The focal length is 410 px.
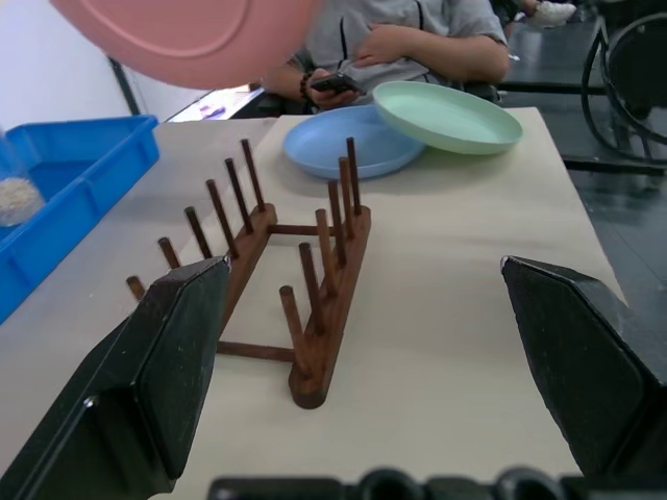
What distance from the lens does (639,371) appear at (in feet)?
0.20

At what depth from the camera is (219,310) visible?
9.3cm

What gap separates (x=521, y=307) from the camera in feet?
0.31

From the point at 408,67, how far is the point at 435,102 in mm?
319

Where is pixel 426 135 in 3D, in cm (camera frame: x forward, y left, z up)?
(46.0, -10.4, 13.0)

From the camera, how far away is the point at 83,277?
1.330ft

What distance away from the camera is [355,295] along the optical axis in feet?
1.10

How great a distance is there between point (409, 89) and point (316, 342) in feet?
1.50

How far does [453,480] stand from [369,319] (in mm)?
263

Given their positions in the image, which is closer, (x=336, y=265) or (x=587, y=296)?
(x=587, y=296)

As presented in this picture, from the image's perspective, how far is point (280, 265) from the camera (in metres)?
0.37

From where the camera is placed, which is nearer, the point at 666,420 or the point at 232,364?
the point at 666,420

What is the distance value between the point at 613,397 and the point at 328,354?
0.22m

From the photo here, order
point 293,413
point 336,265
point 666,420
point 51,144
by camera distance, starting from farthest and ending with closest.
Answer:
1. point 51,144
2. point 336,265
3. point 293,413
4. point 666,420

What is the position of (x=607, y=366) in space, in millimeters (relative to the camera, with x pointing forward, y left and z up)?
(66, -45, -19)

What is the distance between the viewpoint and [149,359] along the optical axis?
6.2cm

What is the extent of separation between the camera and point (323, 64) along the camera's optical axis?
0.91 meters

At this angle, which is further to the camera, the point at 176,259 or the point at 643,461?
the point at 176,259

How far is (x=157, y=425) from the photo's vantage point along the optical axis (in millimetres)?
64

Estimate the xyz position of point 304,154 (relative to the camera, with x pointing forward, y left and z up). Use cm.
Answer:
(53.7, 3.8, 12.7)

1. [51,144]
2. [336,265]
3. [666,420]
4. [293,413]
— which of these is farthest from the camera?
[51,144]

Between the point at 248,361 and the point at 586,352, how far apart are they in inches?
9.90
